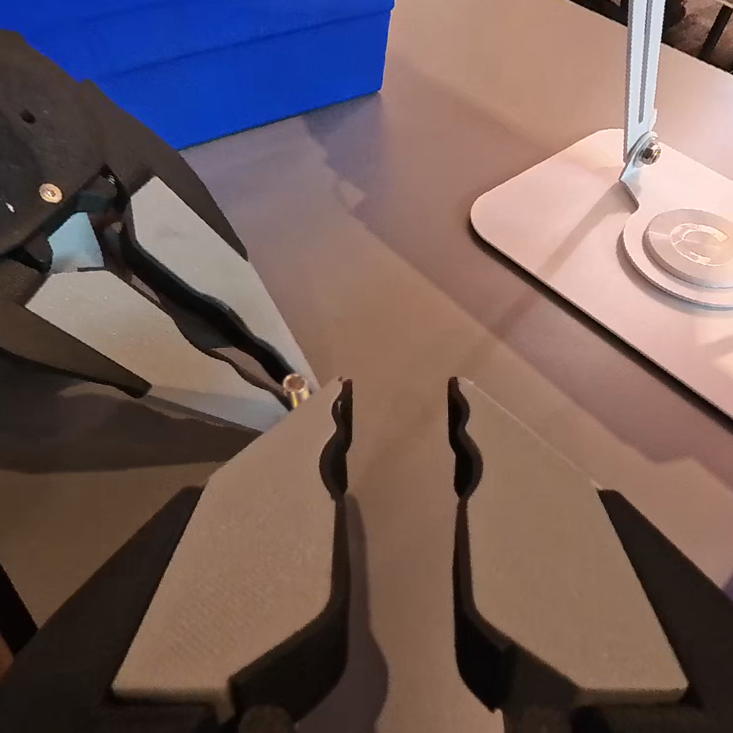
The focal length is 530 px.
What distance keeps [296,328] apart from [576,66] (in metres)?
0.34

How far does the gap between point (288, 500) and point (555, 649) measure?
1.89 inches

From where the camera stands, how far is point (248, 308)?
0.673 ft

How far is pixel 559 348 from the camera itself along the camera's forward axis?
26.3 cm

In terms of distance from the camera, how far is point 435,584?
0.19m

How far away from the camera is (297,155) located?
36.3 centimetres

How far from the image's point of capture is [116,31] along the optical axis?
0.974 ft

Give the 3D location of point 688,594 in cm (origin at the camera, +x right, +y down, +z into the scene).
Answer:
(4.5, 3.2, 6.8)

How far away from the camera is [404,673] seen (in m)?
0.17

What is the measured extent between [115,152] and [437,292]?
6.14 inches

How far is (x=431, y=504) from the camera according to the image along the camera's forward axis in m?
0.21

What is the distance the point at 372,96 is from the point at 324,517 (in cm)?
38.8

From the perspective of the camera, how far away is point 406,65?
1.440ft

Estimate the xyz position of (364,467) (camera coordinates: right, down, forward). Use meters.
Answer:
(0.000, 0.044, 0.222)

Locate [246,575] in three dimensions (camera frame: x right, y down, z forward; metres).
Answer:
(-0.017, 0.031, 0.075)

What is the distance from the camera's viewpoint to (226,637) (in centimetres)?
6.6
